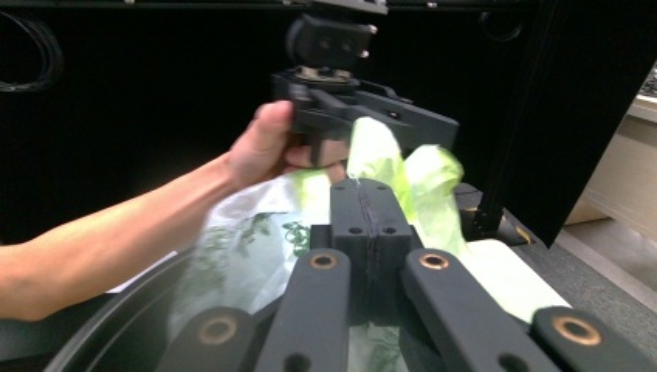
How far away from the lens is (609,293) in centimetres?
139.5

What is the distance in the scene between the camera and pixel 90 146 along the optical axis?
1.190m

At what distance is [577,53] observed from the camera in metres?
1.194

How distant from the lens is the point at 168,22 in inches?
41.34

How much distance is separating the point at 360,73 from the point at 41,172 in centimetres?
121.9

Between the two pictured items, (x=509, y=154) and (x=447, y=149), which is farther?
(x=509, y=154)

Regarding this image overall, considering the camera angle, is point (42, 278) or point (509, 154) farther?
point (509, 154)

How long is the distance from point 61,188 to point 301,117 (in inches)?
55.98

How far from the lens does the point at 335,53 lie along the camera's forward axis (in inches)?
9.54

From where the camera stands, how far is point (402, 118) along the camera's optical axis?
21.5 cm

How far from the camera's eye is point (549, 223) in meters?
1.414

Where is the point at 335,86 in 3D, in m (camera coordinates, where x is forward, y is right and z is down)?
(0.238, 0.006, -0.070)

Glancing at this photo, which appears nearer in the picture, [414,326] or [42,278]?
[414,326]

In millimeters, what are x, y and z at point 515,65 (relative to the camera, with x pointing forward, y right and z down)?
(1456, 817, -519)

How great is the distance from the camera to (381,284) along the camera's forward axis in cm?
8.3

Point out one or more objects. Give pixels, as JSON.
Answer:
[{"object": "green bag", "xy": [256, 239]}]

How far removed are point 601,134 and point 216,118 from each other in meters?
1.364

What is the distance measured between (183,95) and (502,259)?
109.5cm
